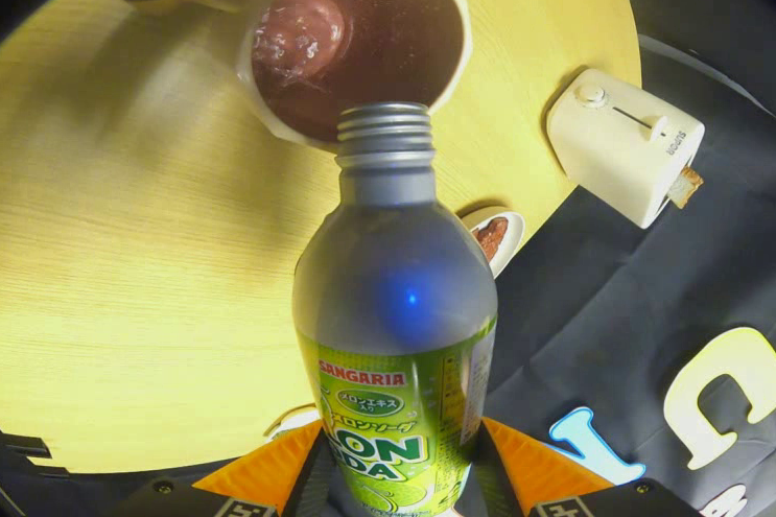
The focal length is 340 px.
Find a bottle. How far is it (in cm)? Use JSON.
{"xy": [393, 278], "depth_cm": 8.1}
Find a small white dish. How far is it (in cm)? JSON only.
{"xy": [481, 215], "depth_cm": 41.3}
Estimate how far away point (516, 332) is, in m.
0.667
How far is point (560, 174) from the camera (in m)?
0.483
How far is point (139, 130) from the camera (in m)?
0.142
